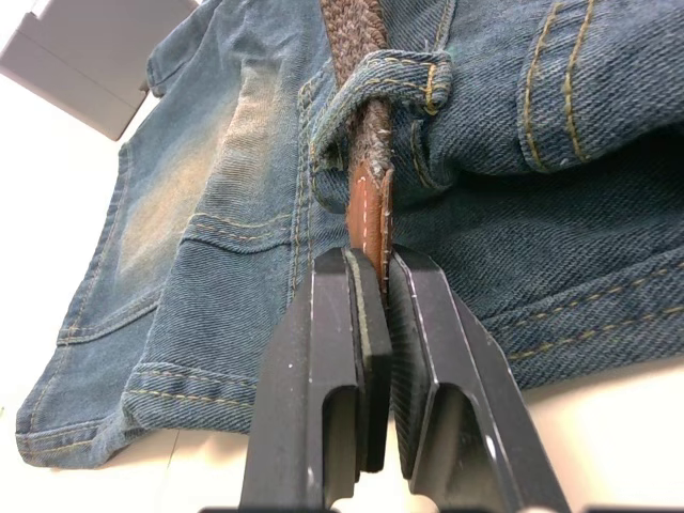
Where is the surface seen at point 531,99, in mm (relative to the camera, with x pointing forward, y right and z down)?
(77, 35, -28)

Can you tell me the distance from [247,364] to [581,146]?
101 mm

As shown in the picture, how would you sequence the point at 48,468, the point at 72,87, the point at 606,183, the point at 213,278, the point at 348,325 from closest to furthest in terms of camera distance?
the point at 348,325 → the point at 606,183 → the point at 213,278 → the point at 48,468 → the point at 72,87

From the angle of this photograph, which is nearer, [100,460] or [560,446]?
[560,446]

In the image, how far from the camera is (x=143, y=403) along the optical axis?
0.118 metres

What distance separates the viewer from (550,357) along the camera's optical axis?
0.274 ft

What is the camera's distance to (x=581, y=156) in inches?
3.04

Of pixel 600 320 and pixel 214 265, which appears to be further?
pixel 214 265

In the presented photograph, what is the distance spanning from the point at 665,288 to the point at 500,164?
0.123 ft

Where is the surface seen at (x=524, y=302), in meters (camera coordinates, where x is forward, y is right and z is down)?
(0.090, 0.040, 0.010)

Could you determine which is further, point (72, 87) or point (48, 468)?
point (72, 87)

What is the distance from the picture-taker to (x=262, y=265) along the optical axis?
0.147m

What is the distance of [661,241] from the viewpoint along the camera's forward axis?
0.076 m

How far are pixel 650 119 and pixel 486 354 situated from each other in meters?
0.047

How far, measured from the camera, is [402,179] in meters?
0.101

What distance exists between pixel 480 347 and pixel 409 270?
0.70 inches

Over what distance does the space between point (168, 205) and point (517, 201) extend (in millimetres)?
216

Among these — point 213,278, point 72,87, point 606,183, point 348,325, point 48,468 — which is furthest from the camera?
point 72,87

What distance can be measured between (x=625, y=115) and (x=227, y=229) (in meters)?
0.127

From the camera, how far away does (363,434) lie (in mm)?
63

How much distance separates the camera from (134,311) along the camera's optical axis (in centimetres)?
22.1

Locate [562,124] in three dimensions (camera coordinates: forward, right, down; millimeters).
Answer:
(74, 40, -23)

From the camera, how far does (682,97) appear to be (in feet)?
0.211
